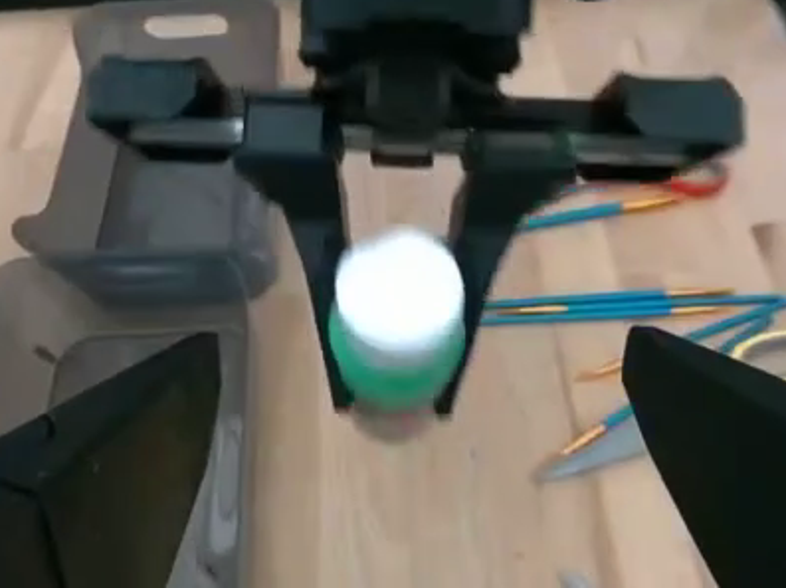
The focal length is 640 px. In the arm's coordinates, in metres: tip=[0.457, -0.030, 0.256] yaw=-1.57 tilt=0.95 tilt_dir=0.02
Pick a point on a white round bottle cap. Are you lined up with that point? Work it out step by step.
White round bottle cap: at (396, 321)
Going straight down, the gripper lands at: (396, 566)
Offset right in the picture ≈ -0.003 m
Offset up in the picture ≈ 0.025 m
Picture right, in the arm's axes = (cos(yaw), sin(yaw)) = (cos(-1.57), sin(-1.57)) = (0.001, -1.000)
Picture up, in the arm's axes = (-sin(yaw), cos(yaw)) = (1.000, 0.001)
Move = offset right · picture right + offset up · picture up = -0.003 · (0.001, -1.000) + 0.025 · (1.000, 0.001) = (0.025, 0.003) m
Goal = tip + move = (0.457, -0.030) + (0.025, 0.003) = (0.482, -0.027) m
Length of the move = √(0.025² + 0.003²) = 0.025 m
Lined up (within 0.02 m)? 0.025 ≥ 0.02, so no
